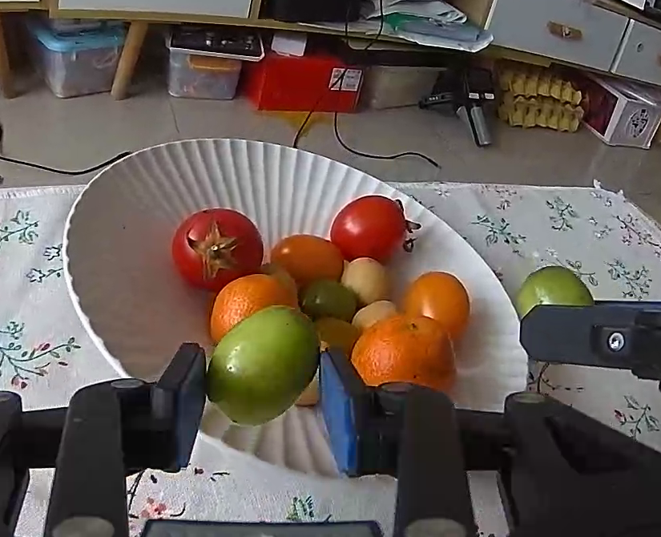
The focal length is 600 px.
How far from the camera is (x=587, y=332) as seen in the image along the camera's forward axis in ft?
0.46

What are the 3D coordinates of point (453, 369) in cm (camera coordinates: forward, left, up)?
(22.2, -4.7, -3.8)

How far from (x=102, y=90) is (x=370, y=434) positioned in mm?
1129

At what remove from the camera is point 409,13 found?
1.14 metres

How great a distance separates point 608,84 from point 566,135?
0.20 m

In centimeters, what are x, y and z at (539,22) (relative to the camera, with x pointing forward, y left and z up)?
(125.1, -50.2, 55.8)

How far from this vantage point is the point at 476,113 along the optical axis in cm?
128.7

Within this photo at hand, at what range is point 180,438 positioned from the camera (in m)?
0.11

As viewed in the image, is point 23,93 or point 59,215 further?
point 23,93

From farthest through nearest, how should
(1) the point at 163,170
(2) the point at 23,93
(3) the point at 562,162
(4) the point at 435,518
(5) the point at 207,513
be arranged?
(3) the point at 562,162 > (2) the point at 23,93 > (1) the point at 163,170 > (5) the point at 207,513 > (4) the point at 435,518

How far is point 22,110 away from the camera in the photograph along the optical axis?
38.20 inches

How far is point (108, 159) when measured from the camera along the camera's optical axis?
93.0cm

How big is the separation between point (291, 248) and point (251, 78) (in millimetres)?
981

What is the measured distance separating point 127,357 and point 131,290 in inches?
1.81

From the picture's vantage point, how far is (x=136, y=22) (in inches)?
38.93

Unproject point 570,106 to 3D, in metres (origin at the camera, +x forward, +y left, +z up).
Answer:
(1.492, -0.662, 0.423)

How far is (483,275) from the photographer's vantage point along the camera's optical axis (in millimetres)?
302

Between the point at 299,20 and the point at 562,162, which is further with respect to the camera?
the point at 562,162

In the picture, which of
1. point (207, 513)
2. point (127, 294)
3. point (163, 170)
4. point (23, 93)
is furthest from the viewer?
point (23, 93)

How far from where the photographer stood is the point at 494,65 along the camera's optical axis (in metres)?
1.33

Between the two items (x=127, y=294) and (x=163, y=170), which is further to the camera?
(x=163, y=170)

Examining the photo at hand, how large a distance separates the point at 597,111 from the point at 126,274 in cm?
164.5

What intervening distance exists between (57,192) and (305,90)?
3.062ft
